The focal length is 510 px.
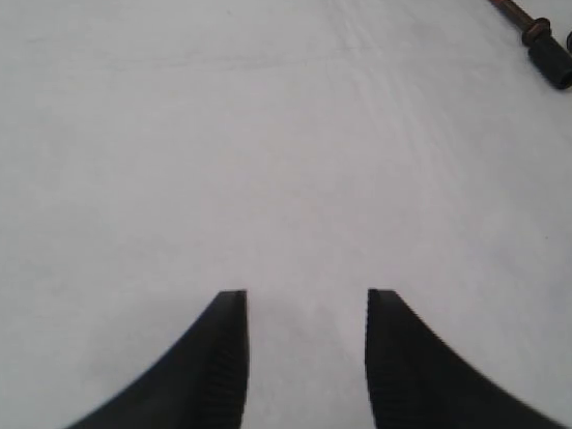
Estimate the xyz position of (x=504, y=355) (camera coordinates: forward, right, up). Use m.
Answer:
(0.207, 0.088, -0.057)

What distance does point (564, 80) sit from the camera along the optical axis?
30.7 centimetres

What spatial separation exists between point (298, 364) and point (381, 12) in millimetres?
248

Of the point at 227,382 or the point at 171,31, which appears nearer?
the point at 227,382

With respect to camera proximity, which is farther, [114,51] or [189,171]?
[114,51]

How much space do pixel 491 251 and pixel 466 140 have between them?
7.1cm

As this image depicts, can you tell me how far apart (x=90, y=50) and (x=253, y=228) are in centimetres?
14.5

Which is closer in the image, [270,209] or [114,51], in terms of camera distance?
[270,209]

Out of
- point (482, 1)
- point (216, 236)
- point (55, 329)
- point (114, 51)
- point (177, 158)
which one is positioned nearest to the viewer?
point (55, 329)

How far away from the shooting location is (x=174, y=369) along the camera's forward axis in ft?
0.28

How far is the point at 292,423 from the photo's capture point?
184 mm

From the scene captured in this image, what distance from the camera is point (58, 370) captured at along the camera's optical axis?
186mm

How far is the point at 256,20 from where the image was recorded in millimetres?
319

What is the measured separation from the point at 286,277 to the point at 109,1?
211mm

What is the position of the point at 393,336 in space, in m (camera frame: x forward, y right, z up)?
(0.093, 0.019, -0.022)

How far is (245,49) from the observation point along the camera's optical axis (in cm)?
30.1

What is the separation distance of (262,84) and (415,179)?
0.328ft

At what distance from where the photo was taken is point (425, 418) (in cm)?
7.4

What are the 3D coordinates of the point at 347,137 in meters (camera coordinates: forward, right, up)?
(0.269, 0.033, 0.041)

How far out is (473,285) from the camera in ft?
0.74

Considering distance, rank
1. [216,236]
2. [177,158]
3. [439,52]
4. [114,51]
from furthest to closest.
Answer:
[439,52] → [114,51] → [177,158] → [216,236]

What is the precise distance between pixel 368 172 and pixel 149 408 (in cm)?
19.9

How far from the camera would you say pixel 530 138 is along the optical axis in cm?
28.5
